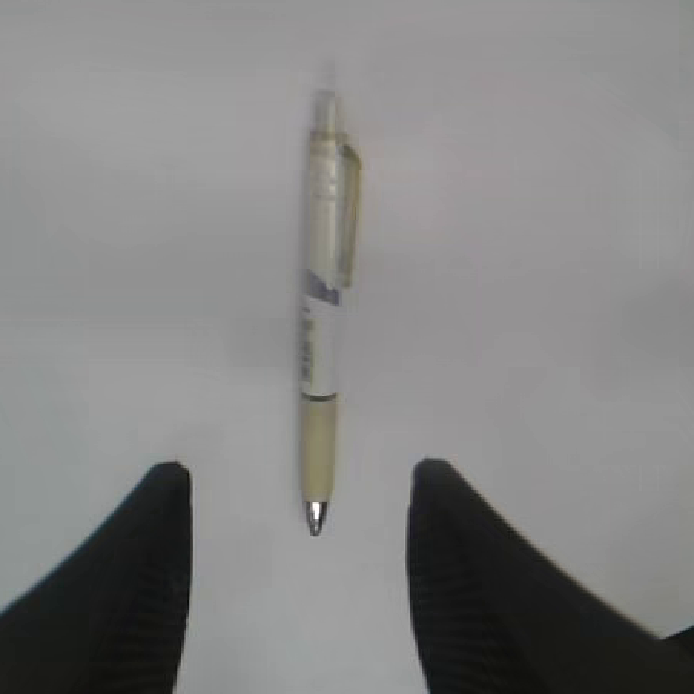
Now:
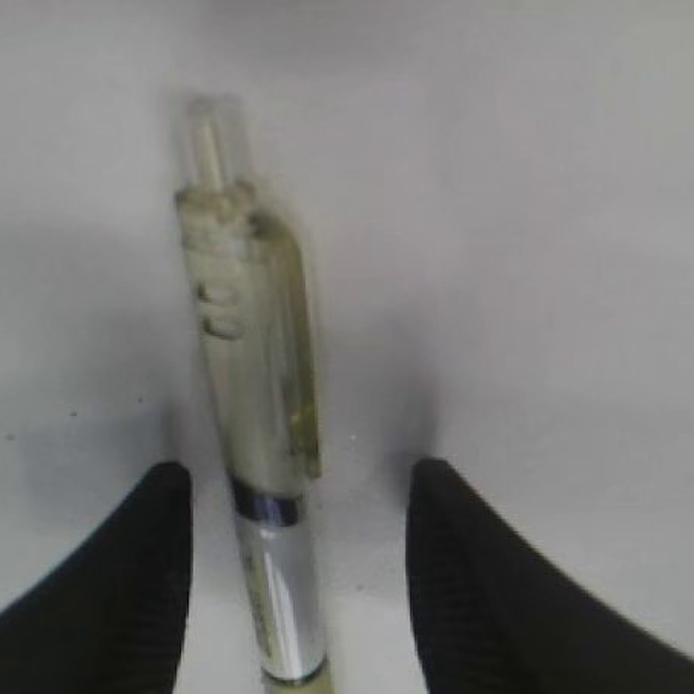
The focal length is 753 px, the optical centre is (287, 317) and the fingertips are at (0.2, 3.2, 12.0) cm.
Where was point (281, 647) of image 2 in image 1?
[319, 375]
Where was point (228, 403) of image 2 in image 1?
[316, 233]
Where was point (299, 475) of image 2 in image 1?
[341, 279]
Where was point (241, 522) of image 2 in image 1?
[308, 299]
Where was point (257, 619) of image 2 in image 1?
[307, 359]
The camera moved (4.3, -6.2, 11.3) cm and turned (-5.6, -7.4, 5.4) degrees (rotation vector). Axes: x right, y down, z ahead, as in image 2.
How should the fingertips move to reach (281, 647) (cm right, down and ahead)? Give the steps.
In image 1: (319, 375)
Lens distortion: small
With the camera's turn undone = (319, 375) rotated by (5.6, 7.4, -5.4) degrees = (419, 294)
Parallax in y = 294 - 647 = -353 px
Pixels from centre = 294 - 317 = -23 px
Depth = (focal length × move down - pixels from centre × move ahead) / parallax = (753 × (-6.2) - (-23) × 11.3) / (-353) = (-4668.6 - (-259.9)) / (-353) = -4408.7 / (-353) = 12.5 cm
Right of the camera = (x - centre x) × depth / focal length = (281 - 287) × 12.5 / 753 = -0.1 cm
Down from the camera = (y - centre y) × depth / focal length = (647 - 317) × 12.5 / 753 = 5.5 cm
Offset = (right, down, depth) - fingertips = (-0.1, 5.5, 12.5) - (0.2, 3.2, 12.0) = (-0.3, 2.3, 0.5) cm
Would closing now pinch that exact spot? no
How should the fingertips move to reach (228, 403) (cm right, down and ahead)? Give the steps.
In image 1: (316, 233)
Lens distortion: small
With the camera's turn undone = (316, 233) rotated by (5.6, 7.4, -5.4) degrees = (404, 149)
Parallax in y = 149 - 403 = -254 px
Pixels from centre = 149 - 317 = -168 px
Depth = (focal length × move down - pixels from centre × move ahead) / parallax = (753 × (-6.2) - (-168) × 11.3) / (-254) = (-4668.6 - (-1898.4)) / (-254) = -2770.2 / (-254) = 10.9 cm
Right of the camera = (x - centre x) × depth / focal length = (228 - 287) × 10.9 / 753 = -0.9 cm
Down from the camera = (y - centre y) × depth / focal length = (403 - 317) × 10.9 / 753 = 1.2 cm
Offset = (right, down, depth) - fingertips = (-0.9, 1.2, 10.9) - (0.2, 3.2, 12.0) = (-1.1, -2.0, -1.1) cm
Would closing now pinch that exact spot? no
